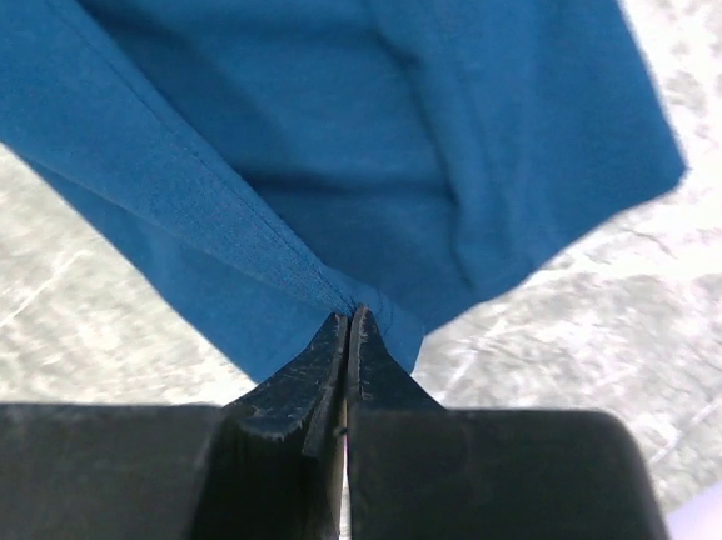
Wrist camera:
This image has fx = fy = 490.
Is point (x=310, y=410) at a shallower depth than point (x=631, y=94)?
Yes.
Is point (x=531, y=106) at a shallower depth than point (x=628, y=301)?
Yes.
What's the 3D distance point (x=628, y=301) to point (x=631, y=94) (cm)?
10.2 cm.
please estimate depth for point (x=8, y=213)
Report lengths in cm.
20.3 cm.
Give an estimate of the distance between point (x=531, y=106) and point (x=310, y=410). Report lengths in cm.
16.5 cm.
